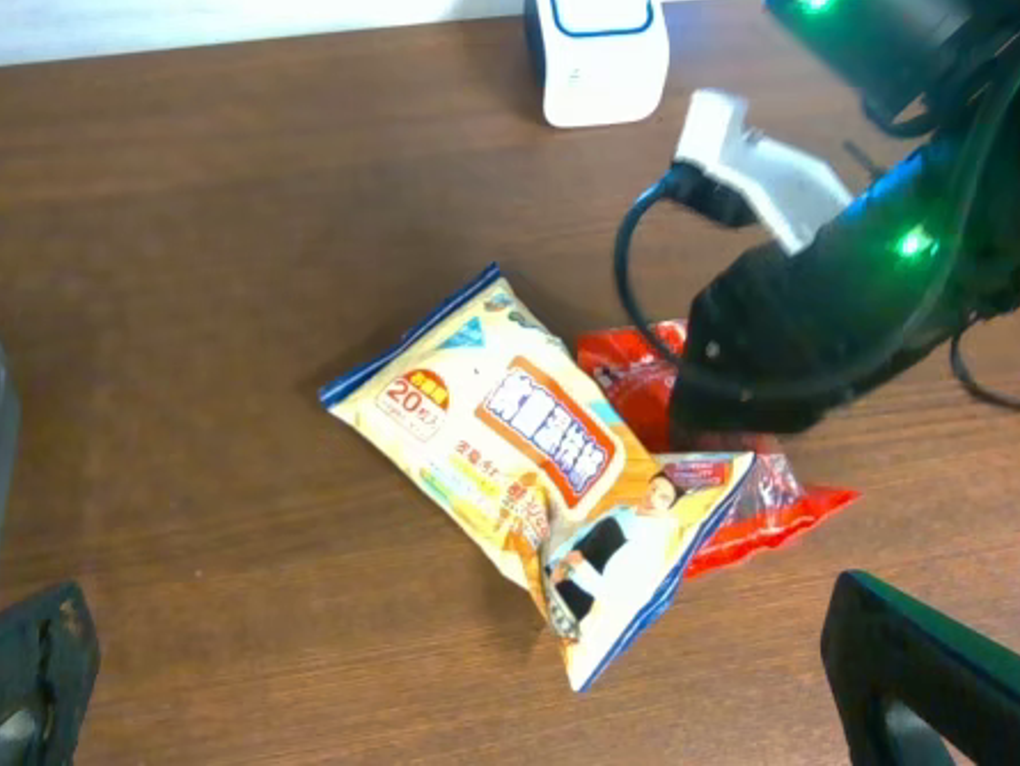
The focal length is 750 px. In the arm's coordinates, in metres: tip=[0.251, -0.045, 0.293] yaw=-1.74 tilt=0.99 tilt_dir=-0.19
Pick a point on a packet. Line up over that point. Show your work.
Packet: pixel (480, 409)
Where the gripper would land: (442, 748)
Offset right in the image ~ 0.017 m
Offset up in the image ~ 0.158 m
Image right, in the arm's axes = (cos(yaw), sin(yaw)) = (cos(-1.74), sin(-1.74)) = (-0.168, -0.986)
Image up, in the arm's axes = (-sin(yaw), cos(yaw)) = (0.986, -0.168)
Move = offset right * image right + offset up * image up = 0.017 * (-0.168, -0.986) + 0.158 * (0.986, -0.168) = (0.153, -0.043) m
Goal = tip + move = (0.251, -0.045) + (0.153, -0.043) = (0.404, -0.088) m
Length of the move = sqrt(0.153**2 + (-0.043)**2) = 0.159 m
Lined up before moving (within 0.02 m)? 0.159 >= 0.02, so no
